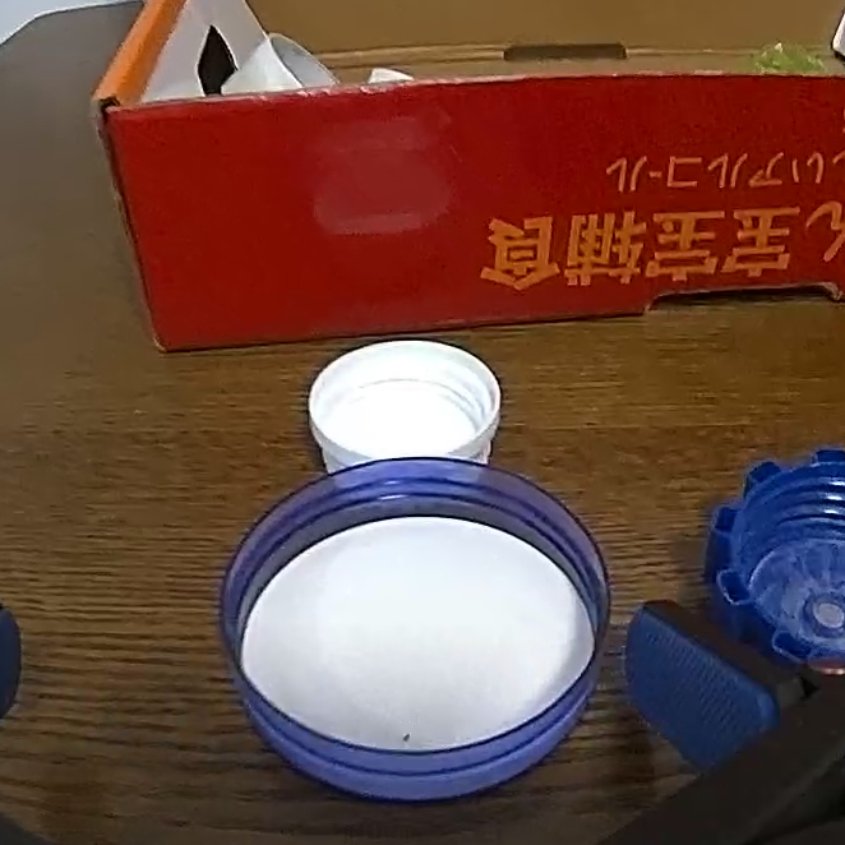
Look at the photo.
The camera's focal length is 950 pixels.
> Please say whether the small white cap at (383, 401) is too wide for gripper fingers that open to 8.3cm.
No.
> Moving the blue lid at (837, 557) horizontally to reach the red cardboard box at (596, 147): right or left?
left
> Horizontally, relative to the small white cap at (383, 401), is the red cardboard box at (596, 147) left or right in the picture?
right
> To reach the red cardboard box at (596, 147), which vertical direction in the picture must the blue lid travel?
up
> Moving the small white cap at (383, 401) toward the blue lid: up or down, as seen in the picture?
down
